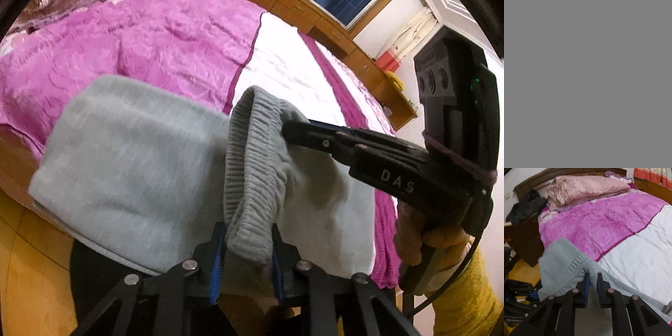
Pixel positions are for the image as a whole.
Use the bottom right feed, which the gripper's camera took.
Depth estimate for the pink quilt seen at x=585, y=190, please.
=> 432 mm.
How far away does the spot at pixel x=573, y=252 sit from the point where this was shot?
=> 199 mm.
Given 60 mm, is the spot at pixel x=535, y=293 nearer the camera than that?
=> No.
